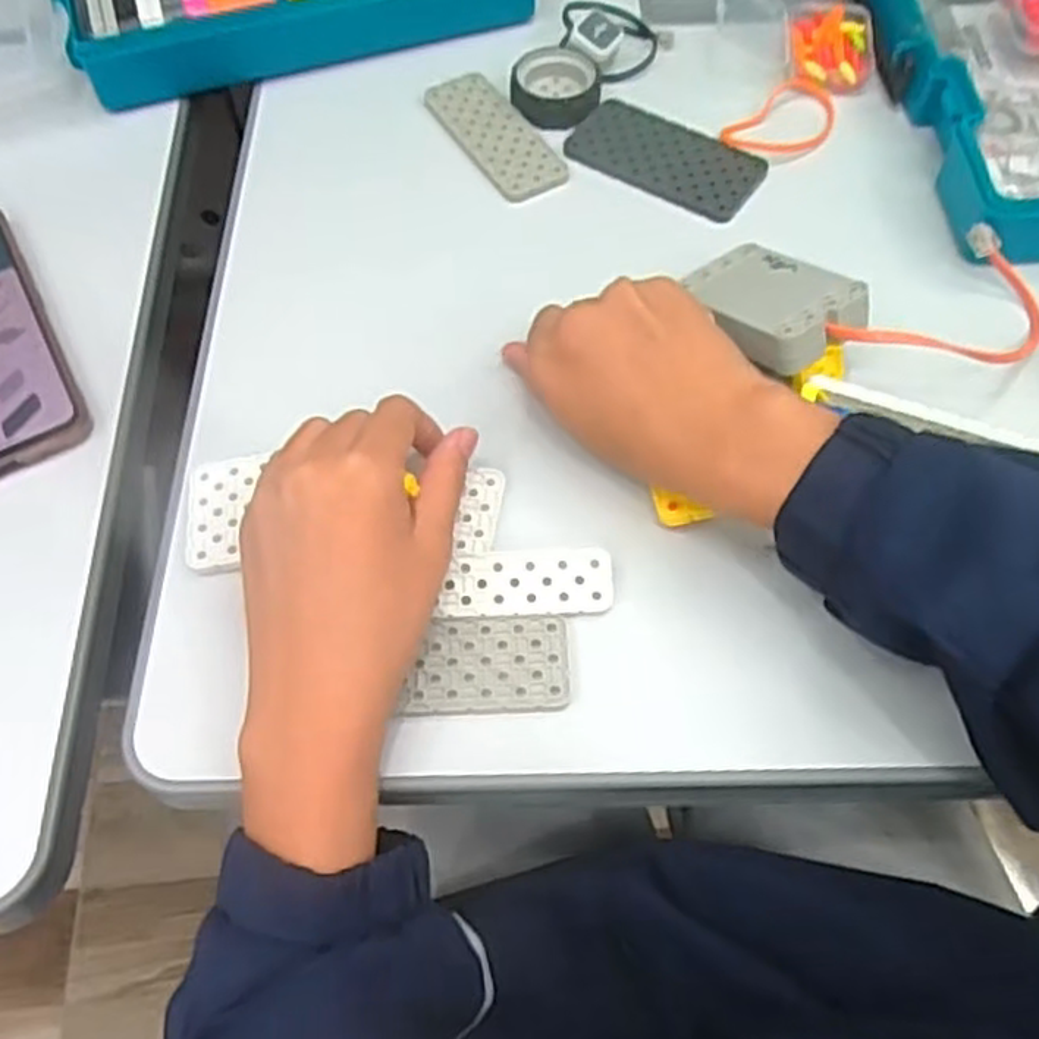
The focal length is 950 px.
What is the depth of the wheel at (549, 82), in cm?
52.1
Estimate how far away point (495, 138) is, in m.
0.51
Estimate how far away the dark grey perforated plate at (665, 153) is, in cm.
50.6
